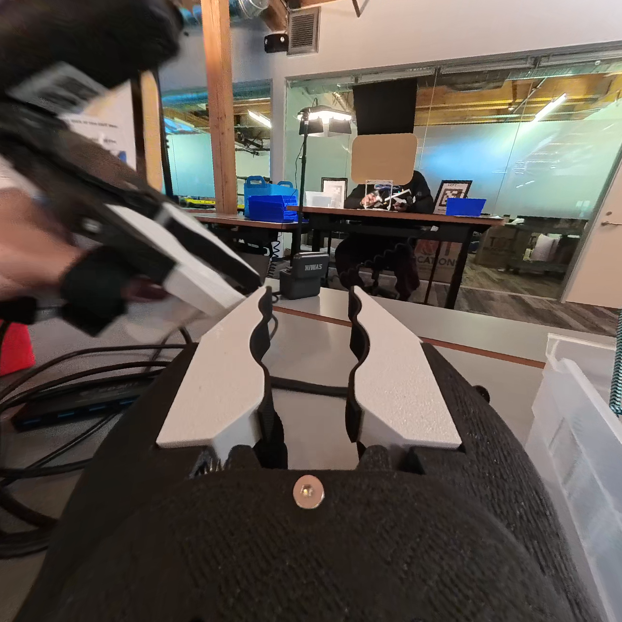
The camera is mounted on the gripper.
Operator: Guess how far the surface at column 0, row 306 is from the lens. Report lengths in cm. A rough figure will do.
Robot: ~13 cm.
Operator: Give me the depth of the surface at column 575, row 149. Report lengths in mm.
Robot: ~2703 mm.
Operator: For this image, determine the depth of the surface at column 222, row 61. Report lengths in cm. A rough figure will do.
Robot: ~237 cm.
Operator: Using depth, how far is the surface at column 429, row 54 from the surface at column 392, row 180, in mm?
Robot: ~2601 mm.
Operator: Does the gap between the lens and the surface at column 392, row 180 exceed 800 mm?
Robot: Yes.
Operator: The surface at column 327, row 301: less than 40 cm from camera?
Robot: No.
